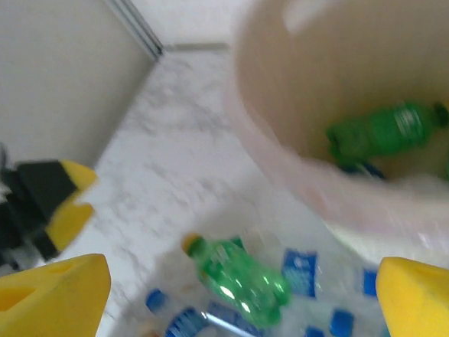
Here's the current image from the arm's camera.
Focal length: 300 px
Query: From the camera's view, to reach the yellow cap at 191,237, which way must the label travel horizontally?
a. right
b. left
Result: b
Query: Robot gripper question: is the green bottle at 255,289 more than 33 cm from the fingertips in a straight line?
a. No
b. Yes
Result: a
Query: With the yellow cap at 191,237 as the fixed target, is the green bottle moved down or up in the image?
a. up
b. down
Result: a
